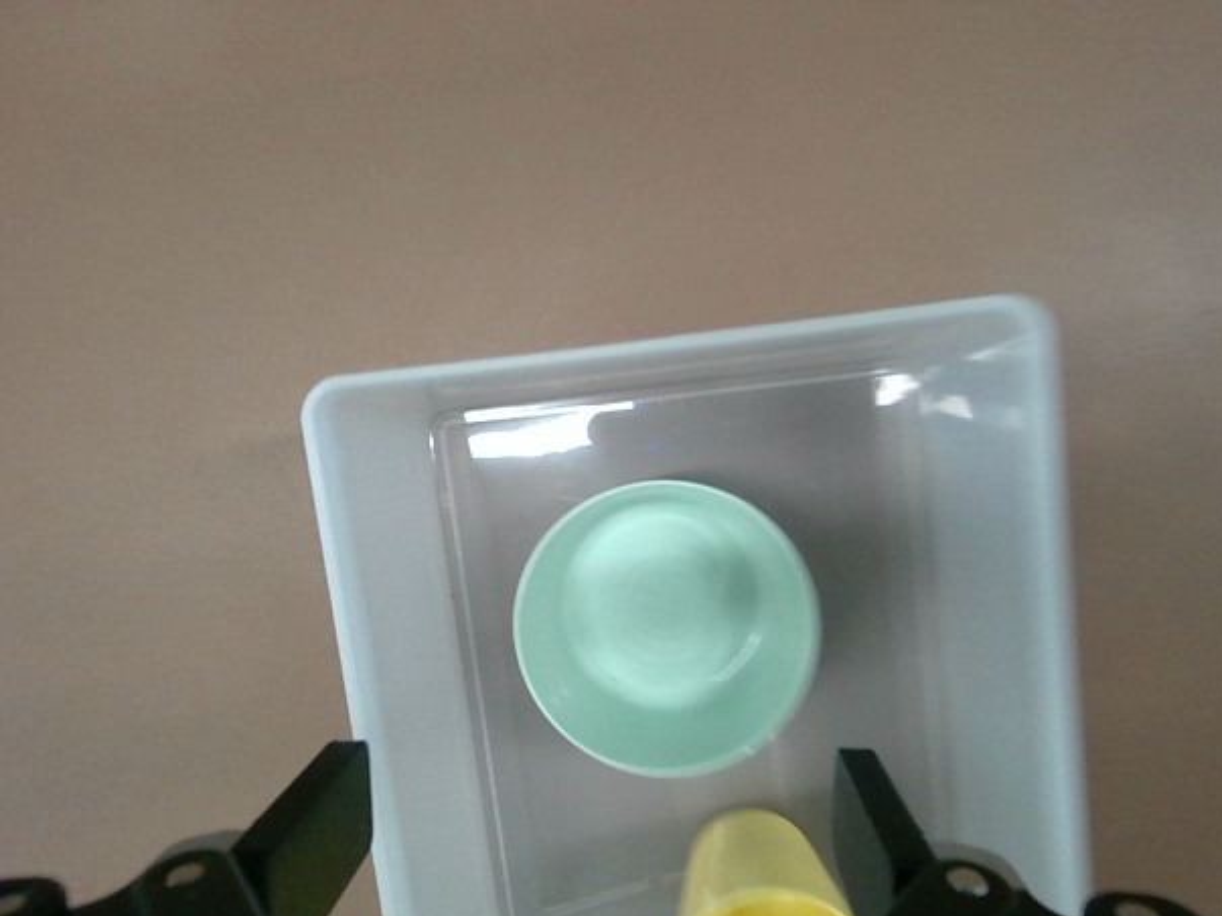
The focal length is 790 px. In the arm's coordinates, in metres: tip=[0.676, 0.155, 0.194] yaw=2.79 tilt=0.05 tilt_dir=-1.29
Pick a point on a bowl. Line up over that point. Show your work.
Bowl: at (663, 623)
Spot straight below the gripper: (646, 612)
Error right in the picture ≈ 0.008 m
Error up in the picture ≈ -0.005 m
Picture right, in the arm's axes = (cos(yaw), sin(yaw)) = (cos(2.79), sin(2.79)) = (-0.939, 0.344)
Picture up, in the arm's axes = (-sin(yaw), cos(yaw)) = (-0.344, -0.939)
Move = error right × picture right + error up × picture up = 0.008 × (-0.939, 0.344) + (-0.005) × (-0.344, -0.939) = (-0.006, 0.007) m
New position = tip + move = (0.676, 0.155) + (-0.006, 0.007) = (0.670, 0.162) m
Length of the move = √((-0.006)² + 0.007²) = 0.009 m
Already lined up (within 0.02 m)? 0.009 < 0.02, so yes
